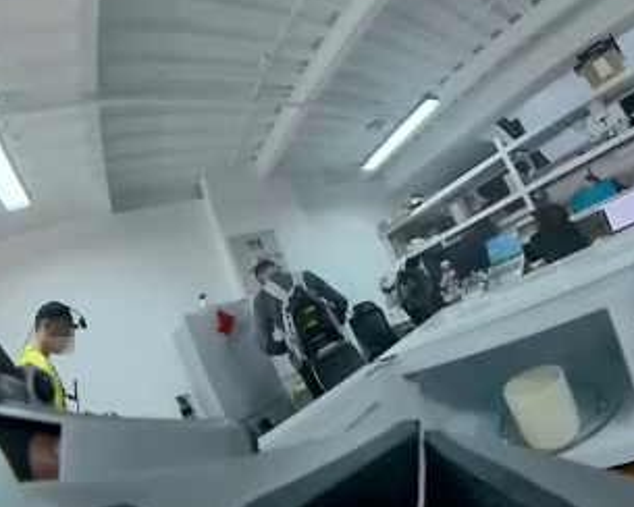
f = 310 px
- depth of pixel 208,277
Measure in m. Tell me briefly.
- The distance between the lens and pixel 208,277 is 3.02 m.
- Could you work out the distance between pixel 194,362 and pixel 208,277 in m? Tell me briefly.
- The straight-line distance between pixel 194,362 and pixel 208,277 is 0.94 m.
- Check whether the distance from the camera to pixel 416,165 is below 5.4 m.
- yes
- Of pixel 260,21 and pixel 404,32, which sits deeper in the scene? Use a full sentence.
- Comparing how far pixel 260,21 and pixel 404,32 are from the camera, the farther is pixel 404,32.
- Work out how far pixel 194,362 is from the camera's viewpoint. Measure in m. Tell me briefly.
- By my estimate, pixel 194,362 is 2.26 m from the camera.
- Depth to pixel 393,23, please. Measure in m. Use a full sentence.
- From the viewpoint of this photo, pixel 393,23 is 2.08 m away.
